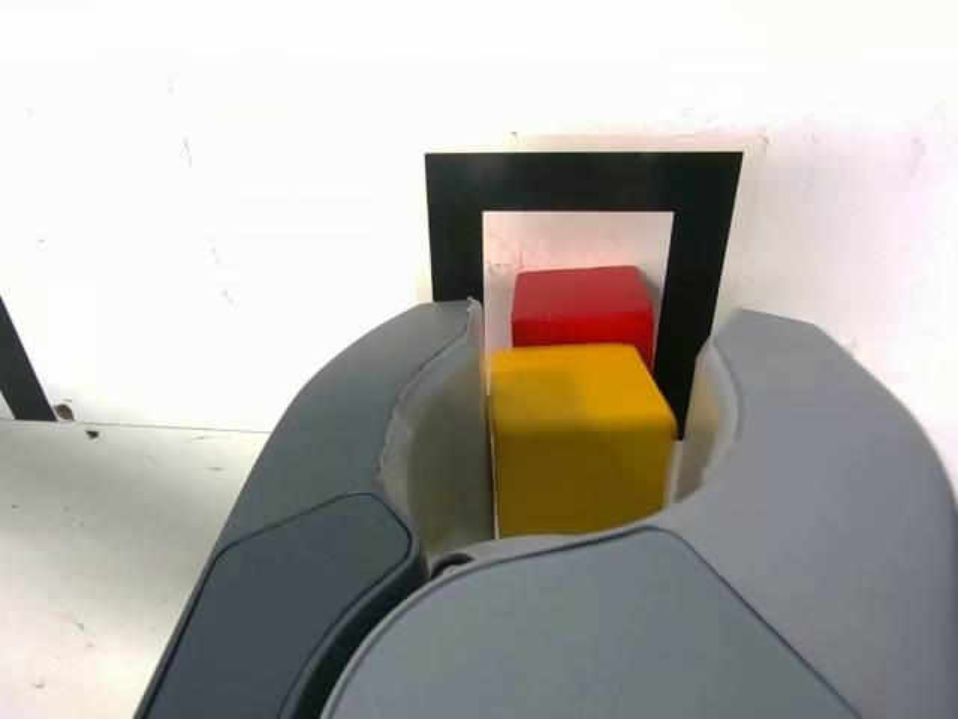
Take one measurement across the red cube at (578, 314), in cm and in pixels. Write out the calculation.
Physical span ≈ 3.9 cm
Opposite edges: (513, 311), (653, 319)
Apparent span = sqrt((653 - 513)^2 + (319 - 311)^2) = 140 px
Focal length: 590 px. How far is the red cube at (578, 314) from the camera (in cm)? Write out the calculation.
Distance = focal length * physical span / apparent span = 590 * 3.9 / 140 = 16.4 cm
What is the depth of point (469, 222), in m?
0.192
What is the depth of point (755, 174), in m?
0.177
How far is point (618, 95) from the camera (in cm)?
17.0
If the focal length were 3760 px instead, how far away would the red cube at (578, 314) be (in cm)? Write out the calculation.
Distance = focal length * physical span / apparent span = 3760 * 3.9 / 140 = 104.7 cm
